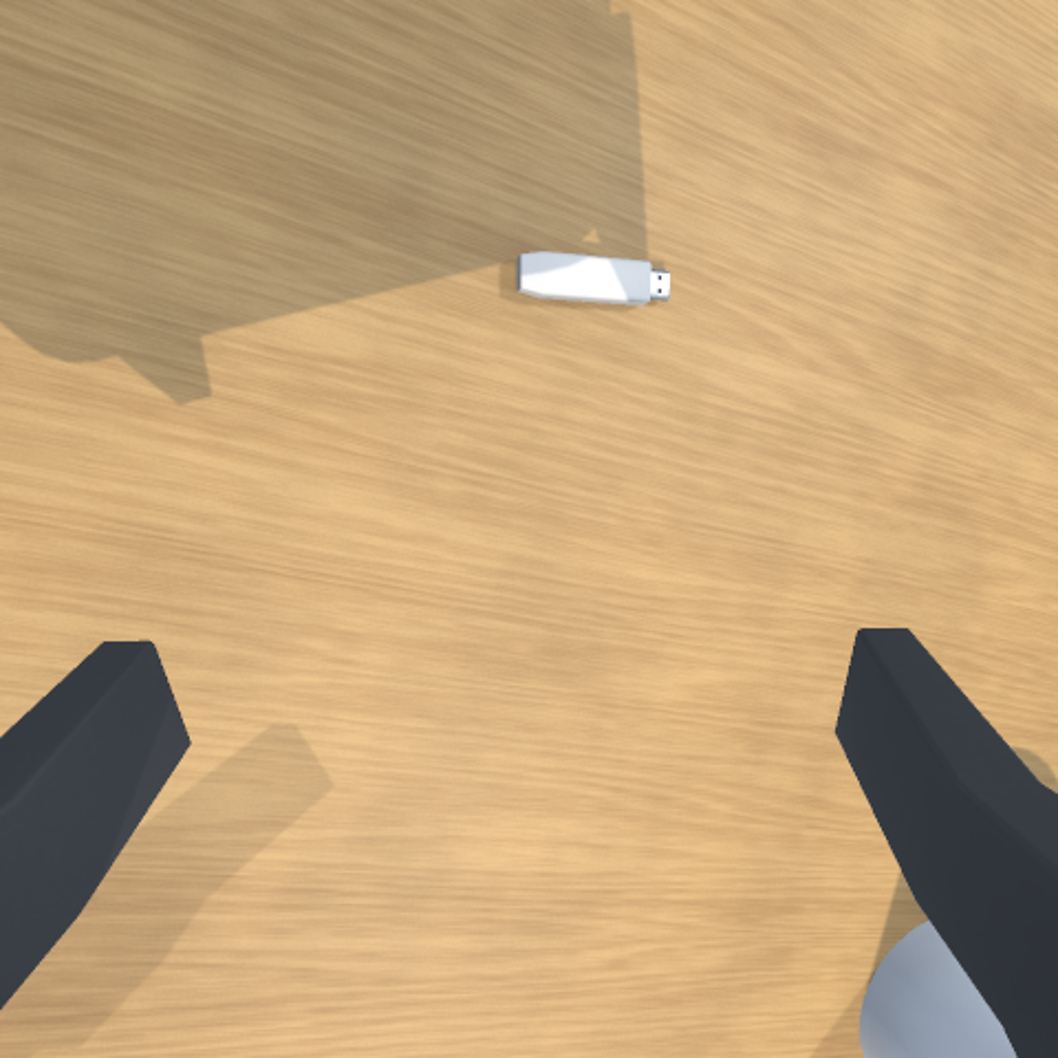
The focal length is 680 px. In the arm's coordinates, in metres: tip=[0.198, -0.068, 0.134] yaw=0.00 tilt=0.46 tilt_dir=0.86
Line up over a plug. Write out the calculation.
Plug: pixel (589, 278)
Where the gripper would land: (436, 575)
Gap right in the image ~ 0.044 m
Gap up in the image ~ 0.081 m
Image right, in the arm's axes = (cos(yaw), sin(yaw)) = (cos(0.00), sin(0.00)) = (1.000, 0.000)
Image up, in the arm's axes = (-sin(yaw), cos(yaw)) = (0.000, 1.000)
Move = gap right * image right + gap up * image up = 0.044 * (1.000, 0.000) + 0.081 * (0.000, 1.000) = (0.044, 0.081) m
Target = tip + move = (0.198, -0.068) + (0.044, 0.081) = (0.242, 0.013) m
Distance to move = sqrt(0.044**2 + 0.081**2) = 0.092 m
Lined up before the move (within 0.02 m)? 0.092 >= 0.02, so no
